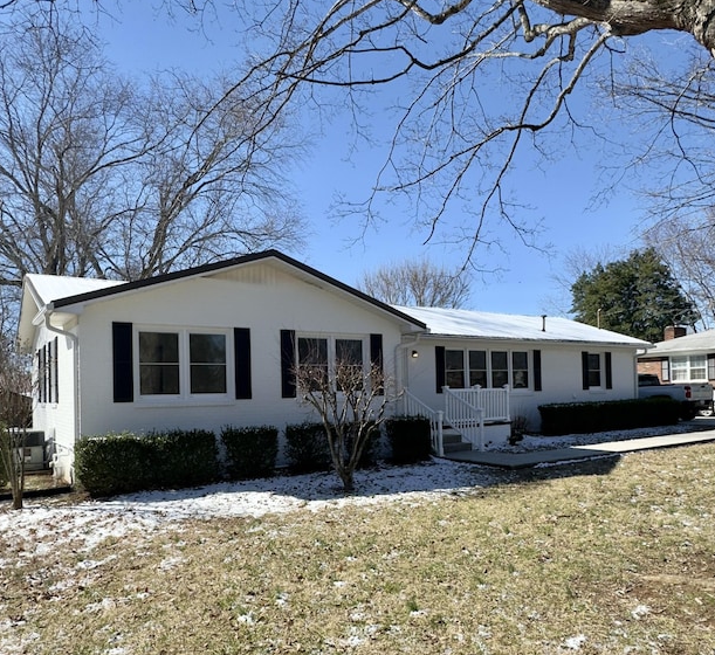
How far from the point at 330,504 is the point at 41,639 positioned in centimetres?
464

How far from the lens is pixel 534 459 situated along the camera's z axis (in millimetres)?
12369

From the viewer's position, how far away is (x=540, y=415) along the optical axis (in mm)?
18031

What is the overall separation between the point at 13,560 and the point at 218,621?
10.0ft

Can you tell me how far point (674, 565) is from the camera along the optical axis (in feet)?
18.4

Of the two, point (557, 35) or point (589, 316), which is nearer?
point (557, 35)

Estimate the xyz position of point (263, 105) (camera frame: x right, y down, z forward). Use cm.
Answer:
(-83, -196, 541)

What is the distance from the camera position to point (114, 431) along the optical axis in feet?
33.7

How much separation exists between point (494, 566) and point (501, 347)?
12345mm

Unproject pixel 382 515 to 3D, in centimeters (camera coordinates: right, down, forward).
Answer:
(32, 242, 789)

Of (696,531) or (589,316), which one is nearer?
(696,531)

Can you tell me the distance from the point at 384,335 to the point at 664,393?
14.5 m

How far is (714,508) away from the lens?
7773 mm

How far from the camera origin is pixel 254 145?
574cm

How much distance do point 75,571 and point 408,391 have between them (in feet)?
31.8

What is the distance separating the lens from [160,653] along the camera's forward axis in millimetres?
4119

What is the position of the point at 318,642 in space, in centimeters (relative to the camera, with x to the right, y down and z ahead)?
(-27, 217, 422)

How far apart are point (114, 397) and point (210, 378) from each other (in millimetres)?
1777

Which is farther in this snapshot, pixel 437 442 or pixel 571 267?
pixel 571 267

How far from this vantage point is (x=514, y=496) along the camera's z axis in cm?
887

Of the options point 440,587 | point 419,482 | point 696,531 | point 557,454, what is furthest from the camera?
point 557,454

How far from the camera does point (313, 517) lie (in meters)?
7.84

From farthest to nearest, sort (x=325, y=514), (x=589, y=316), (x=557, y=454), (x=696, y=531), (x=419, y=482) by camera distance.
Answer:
1. (x=589, y=316)
2. (x=557, y=454)
3. (x=419, y=482)
4. (x=325, y=514)
5. (x=696, y=531)
